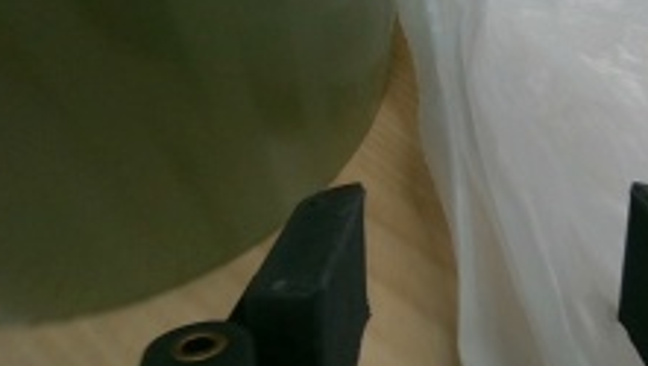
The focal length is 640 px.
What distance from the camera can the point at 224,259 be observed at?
5.32 inches

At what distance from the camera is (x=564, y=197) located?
0.14 m

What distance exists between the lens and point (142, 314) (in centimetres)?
12.9

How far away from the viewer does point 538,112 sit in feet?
0.52

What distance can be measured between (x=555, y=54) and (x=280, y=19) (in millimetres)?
89

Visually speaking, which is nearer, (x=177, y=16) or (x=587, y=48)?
(x=177, y=16)

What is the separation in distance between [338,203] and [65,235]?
5.6cm

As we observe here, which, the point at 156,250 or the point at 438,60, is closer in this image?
the point at 156,250

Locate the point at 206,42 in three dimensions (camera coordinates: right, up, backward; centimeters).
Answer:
(-1.8, 2.2, -10.6)

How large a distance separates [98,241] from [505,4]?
12.5cm

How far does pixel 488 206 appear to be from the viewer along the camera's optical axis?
14.3 centimetres

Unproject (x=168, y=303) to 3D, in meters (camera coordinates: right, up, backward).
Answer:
(-0.029, -0.023, -0.131)

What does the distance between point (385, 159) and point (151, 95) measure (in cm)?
6.5

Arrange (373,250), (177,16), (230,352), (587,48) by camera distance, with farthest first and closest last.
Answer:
(587,48)
(373,250)
(177,16)
(230,352)

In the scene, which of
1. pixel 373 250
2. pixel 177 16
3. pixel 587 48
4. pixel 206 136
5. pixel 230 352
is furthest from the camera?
pixel 587 48

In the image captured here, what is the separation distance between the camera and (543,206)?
14.1cm

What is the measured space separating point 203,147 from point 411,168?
0.175ft

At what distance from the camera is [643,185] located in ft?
0.30

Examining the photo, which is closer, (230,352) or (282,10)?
(230,352)

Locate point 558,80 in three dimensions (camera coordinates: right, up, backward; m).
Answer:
(0.062, 0.027, -0.162)

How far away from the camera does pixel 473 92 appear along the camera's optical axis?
6.44 inches

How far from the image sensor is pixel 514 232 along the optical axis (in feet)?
0.45

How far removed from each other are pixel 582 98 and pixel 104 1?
0.12m
